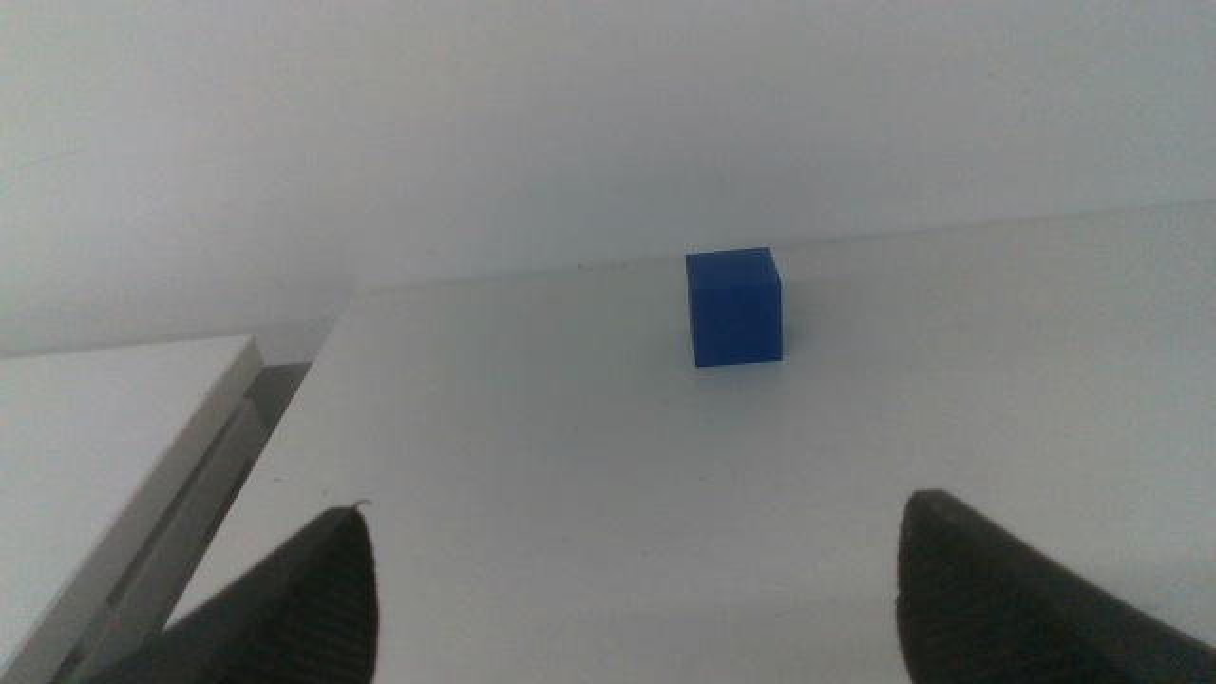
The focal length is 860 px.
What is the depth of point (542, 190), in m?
0.63
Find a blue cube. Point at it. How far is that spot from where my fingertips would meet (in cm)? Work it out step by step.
Where the fingertips would meet: at (644, 553), depth ≈ 11.9 cm
Blue cube: at (734, 308), depth ≈ 49.1 cm
Forward = object depth - fingertip depth = 49.1 - 11.9 = 37.2 cm
Right of the fingertips ≈ 6.3 cm
Down from the fingertips ≈ -5.0 cm
Straight-line distance = √(forward² + right² + down²) = √(37.2² + 6.3² + (-5.0)²) = 38.1 cm
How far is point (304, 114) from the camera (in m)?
0.60
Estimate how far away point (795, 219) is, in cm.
64.0
